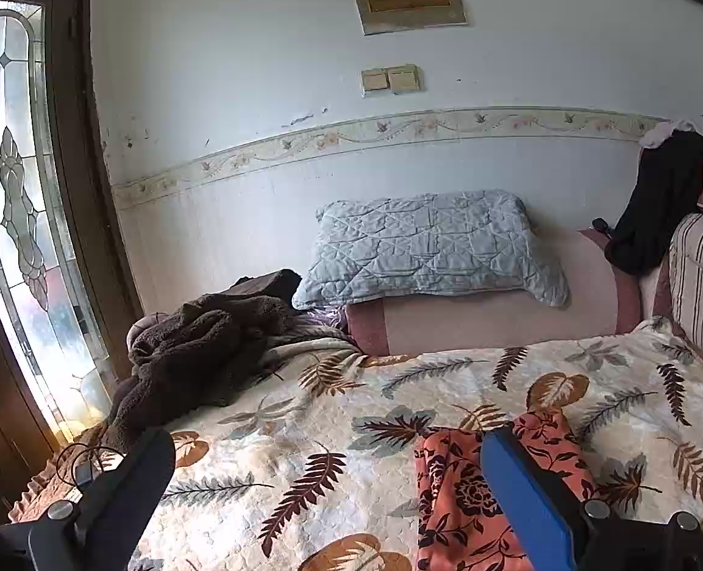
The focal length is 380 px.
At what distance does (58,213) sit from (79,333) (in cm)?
41.0

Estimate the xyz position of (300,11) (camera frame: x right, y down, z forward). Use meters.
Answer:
(-0.145, -0.902, 0.974)

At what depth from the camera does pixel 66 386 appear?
2.958ft

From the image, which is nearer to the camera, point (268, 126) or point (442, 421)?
point (442, 421)

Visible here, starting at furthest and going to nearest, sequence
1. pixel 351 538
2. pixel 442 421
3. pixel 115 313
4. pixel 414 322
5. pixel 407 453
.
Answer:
1. pixel 115 313
2. pixel 414 322
3. pixel 442 421
4. pixel 407 453
5. pixel 351 538

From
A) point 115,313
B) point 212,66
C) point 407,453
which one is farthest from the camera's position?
point 115,313

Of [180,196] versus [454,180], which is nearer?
[454,180]

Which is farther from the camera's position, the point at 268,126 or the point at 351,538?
the point at 268,126

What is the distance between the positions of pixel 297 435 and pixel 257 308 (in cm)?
40.5

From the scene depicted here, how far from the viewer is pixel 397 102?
1.037m

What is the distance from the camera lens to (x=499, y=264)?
79.1 centimetres

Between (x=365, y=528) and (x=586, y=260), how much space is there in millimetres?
848

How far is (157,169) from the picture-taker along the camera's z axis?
1.208 m

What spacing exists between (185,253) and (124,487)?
53.54 inches

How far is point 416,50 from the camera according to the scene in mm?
975

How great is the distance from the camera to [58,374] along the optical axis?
87.7cm

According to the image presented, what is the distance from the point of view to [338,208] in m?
1.084

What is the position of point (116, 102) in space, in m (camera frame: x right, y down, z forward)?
(-0.901, -0.756, 1.134)

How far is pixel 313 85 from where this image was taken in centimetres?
105.5

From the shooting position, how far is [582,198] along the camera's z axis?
3.333 feet

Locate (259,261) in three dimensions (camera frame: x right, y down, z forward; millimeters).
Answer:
(-316, -87, 1265)

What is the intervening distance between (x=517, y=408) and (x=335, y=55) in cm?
108.1

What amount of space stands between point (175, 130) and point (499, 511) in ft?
4.591
